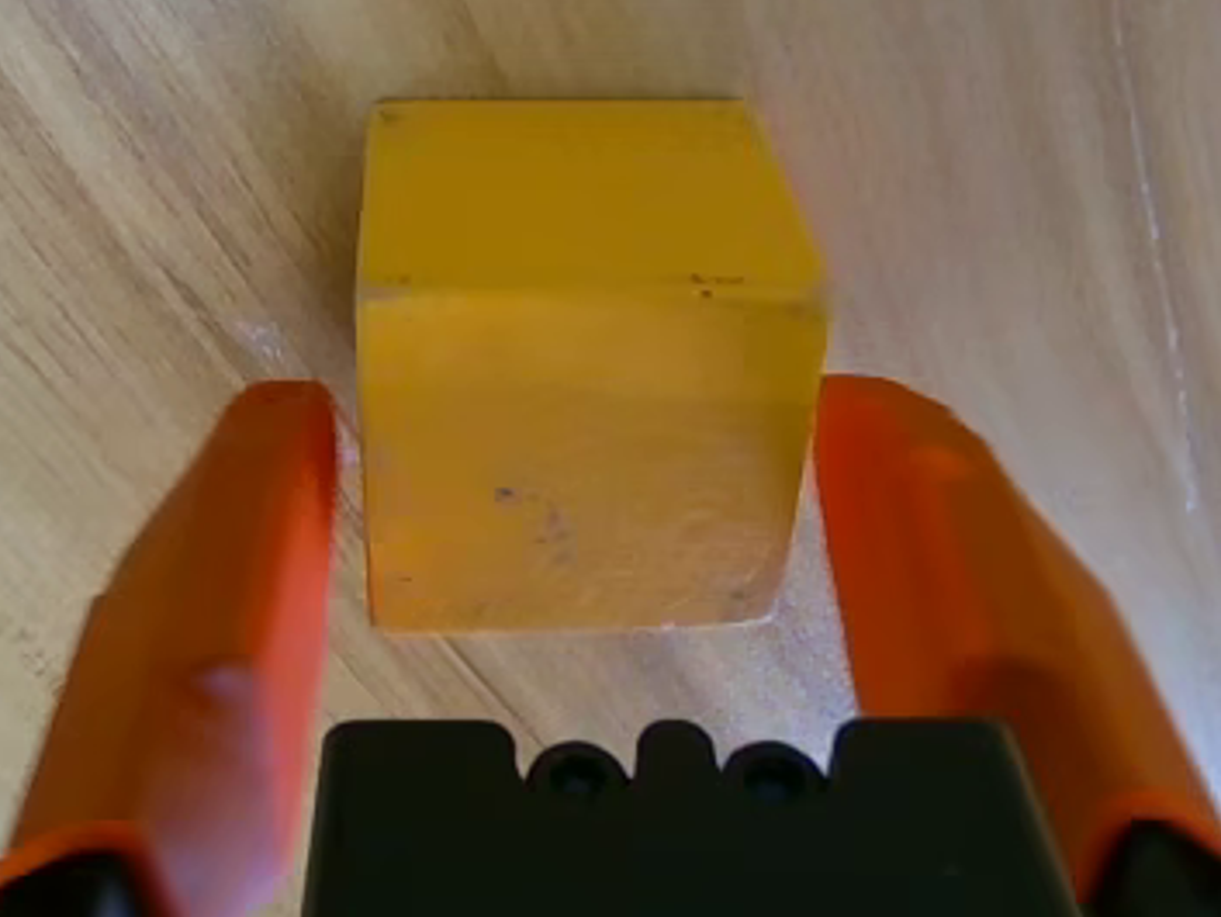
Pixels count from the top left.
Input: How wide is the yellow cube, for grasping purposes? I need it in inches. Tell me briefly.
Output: 1.6 inches, roughly.
